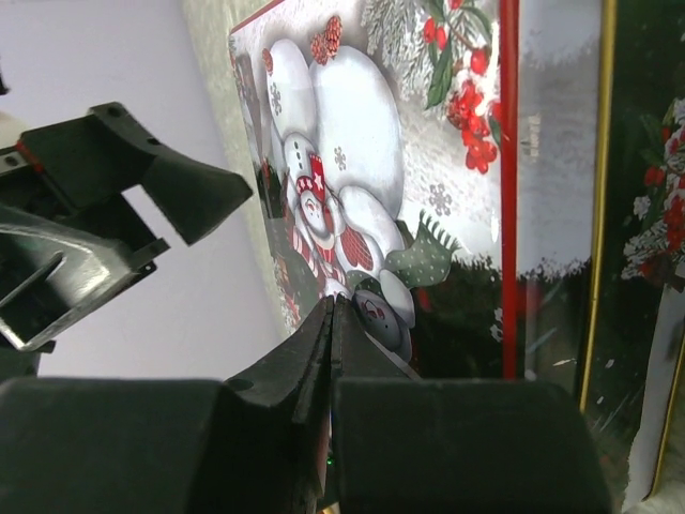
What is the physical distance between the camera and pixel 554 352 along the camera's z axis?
82 mm

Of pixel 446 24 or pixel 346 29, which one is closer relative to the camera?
pixel 446 24

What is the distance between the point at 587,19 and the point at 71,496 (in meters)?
0.08

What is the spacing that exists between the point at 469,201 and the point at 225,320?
0.79 m

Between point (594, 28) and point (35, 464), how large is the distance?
0.277 feet

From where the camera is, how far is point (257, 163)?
0.19 meters

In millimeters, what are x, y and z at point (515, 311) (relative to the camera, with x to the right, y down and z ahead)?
(30, 10, 77)

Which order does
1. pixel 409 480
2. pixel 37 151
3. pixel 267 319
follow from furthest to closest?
pixel 267 319
pixel 37 151
pixel 409 480

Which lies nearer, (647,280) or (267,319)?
(647,280)

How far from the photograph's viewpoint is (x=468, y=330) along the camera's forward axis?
0.09 metres

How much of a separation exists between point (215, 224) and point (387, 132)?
174 millimetres

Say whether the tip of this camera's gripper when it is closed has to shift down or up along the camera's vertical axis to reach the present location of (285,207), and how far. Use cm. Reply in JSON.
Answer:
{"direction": "up", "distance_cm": 3.8}

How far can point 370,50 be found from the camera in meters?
0.09

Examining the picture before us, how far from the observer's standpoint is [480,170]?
0.07 metres

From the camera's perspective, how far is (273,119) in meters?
0.16

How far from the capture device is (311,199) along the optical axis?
146mm

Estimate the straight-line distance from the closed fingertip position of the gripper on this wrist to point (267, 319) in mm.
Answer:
716

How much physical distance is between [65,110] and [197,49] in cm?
23.8

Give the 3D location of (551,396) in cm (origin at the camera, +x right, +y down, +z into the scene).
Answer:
(1.6, 1.1, 3.3)

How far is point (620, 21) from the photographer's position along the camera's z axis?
6.5 centimetres

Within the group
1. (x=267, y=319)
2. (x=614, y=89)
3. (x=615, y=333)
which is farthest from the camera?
(x=267, y=319)

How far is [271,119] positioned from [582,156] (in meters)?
0.12

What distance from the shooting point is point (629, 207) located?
0.254 feet

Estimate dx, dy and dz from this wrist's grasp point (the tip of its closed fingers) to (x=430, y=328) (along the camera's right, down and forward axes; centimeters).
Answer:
(2.5, -0.1, -4.8)

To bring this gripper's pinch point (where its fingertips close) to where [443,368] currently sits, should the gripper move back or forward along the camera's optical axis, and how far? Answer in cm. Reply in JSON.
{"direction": "back", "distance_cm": 4.8}

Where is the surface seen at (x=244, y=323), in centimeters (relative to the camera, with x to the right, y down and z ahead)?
(-20.7, 13.5, 82.2)

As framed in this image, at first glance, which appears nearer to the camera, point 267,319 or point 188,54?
point 188,54
